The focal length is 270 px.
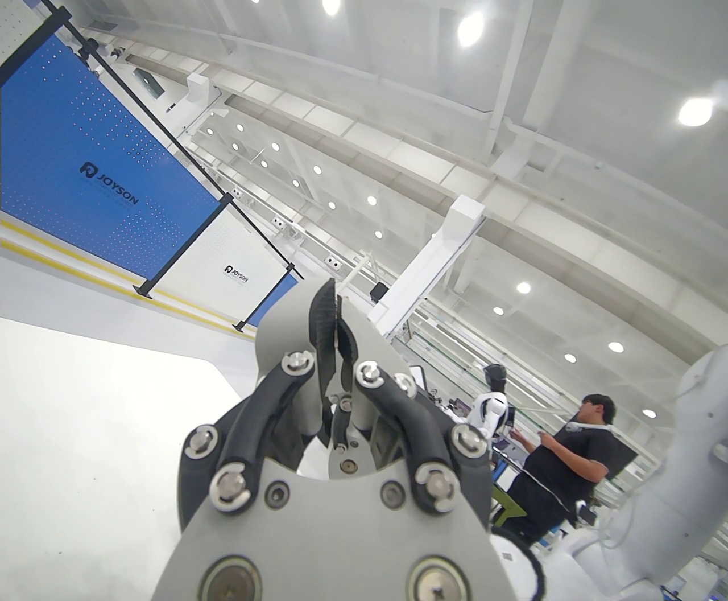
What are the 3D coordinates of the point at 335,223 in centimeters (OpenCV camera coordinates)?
(-21.7, -200.5, 677.8)

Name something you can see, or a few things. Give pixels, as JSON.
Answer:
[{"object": "girdered ceiling", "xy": [569, 171]}]

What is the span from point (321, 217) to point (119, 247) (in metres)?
5.319

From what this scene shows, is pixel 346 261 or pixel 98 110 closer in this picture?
pixel 98 110

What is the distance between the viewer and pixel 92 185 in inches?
63.11

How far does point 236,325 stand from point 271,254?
1111 millimetres

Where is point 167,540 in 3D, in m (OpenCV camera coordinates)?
(-0.189, 0.253, 0.269)

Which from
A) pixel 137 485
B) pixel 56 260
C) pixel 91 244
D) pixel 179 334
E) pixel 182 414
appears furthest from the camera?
pixel 179 334

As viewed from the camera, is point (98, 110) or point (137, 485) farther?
point (98, 110)

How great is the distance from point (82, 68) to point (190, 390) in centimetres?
191.1

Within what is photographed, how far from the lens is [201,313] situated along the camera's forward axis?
9.729 feet

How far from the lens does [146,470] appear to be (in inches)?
12.76

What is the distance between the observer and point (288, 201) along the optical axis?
6954 millimetres

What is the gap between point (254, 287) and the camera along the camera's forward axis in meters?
3.472

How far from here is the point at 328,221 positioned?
22.357 feet

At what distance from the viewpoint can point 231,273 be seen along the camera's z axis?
9.884 ft

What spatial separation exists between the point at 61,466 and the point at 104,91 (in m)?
2.067

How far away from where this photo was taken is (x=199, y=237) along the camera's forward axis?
7.995 feet
